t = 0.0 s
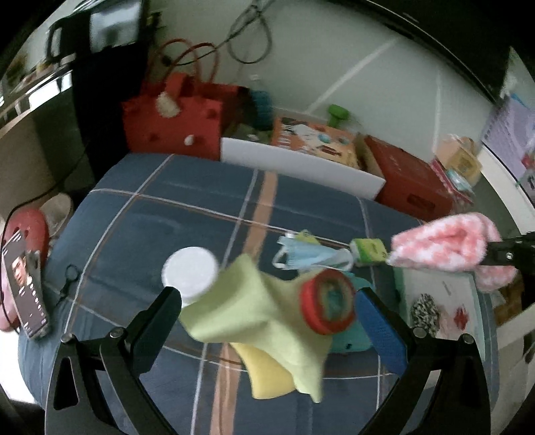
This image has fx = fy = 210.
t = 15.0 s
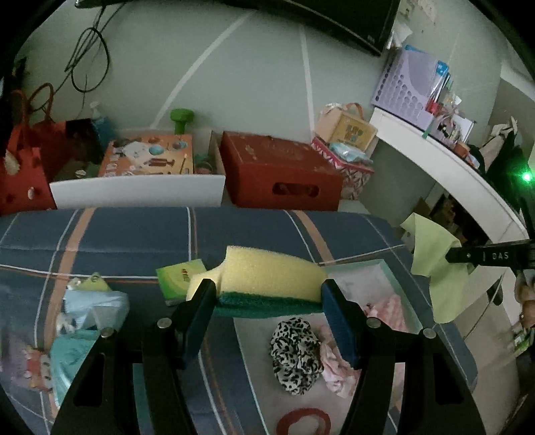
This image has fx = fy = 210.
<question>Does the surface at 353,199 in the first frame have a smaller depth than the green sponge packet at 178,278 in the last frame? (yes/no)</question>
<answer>no</answer>
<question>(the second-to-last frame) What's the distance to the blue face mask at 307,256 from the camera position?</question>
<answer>approximately 264 mm</answer>
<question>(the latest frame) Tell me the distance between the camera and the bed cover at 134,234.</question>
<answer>approximately 279 mm</answer>
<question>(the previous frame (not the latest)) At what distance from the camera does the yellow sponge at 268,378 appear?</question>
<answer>approximately 174 mm</answer>
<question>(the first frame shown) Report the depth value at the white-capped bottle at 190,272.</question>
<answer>approximately 162 mm</answer>
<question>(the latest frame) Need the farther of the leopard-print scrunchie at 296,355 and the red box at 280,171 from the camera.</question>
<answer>the red box</answer>
